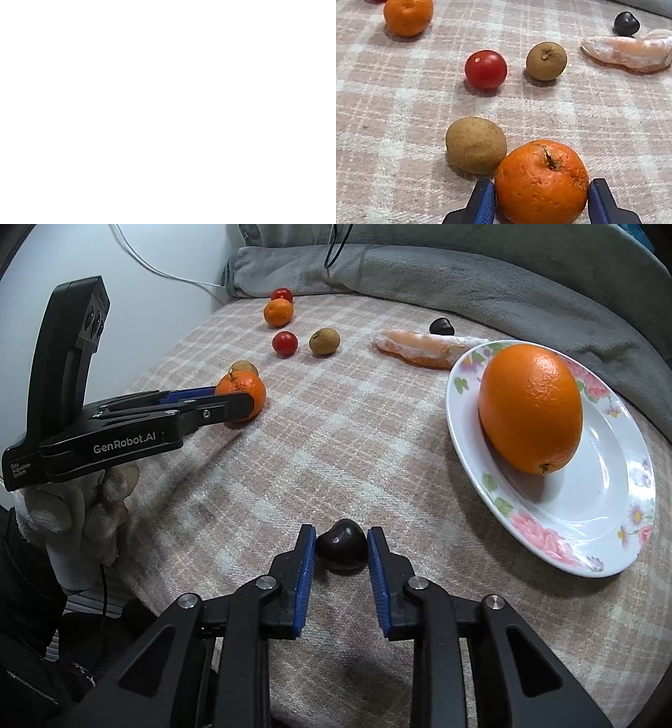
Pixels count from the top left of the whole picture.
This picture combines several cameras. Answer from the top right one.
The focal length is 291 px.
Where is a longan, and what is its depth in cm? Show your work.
Pixel: (546, 61)
Endpoints: (543, 82), (549, 41)
Span in pixels = sqrt((549 - 543)**2 + (82 - 41)**2) = 41 px
True span ~ 2.6 cm
Distance = focal length * true span / span in pixels = 291 * 2.6 / 41 = 18.5 cm
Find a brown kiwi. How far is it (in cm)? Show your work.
Pixel: (476, 145)
Endpoints: (470, 175), (481, 117)
Span in pixels = sqrt((481 - 470)**2 + (175 - 117)**2) = 59 px
True span ~ 2.7 cm
Distance = focal length * true span / span in pixels = 291 * 2.7 / 59 = 13.3 cm
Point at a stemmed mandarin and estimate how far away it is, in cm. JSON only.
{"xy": [542, 185], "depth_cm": 10.6}
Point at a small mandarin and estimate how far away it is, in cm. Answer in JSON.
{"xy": [408, 11], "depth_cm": 17.4}
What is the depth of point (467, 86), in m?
0.173
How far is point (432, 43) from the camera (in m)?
0.191
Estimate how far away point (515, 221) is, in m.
0.114
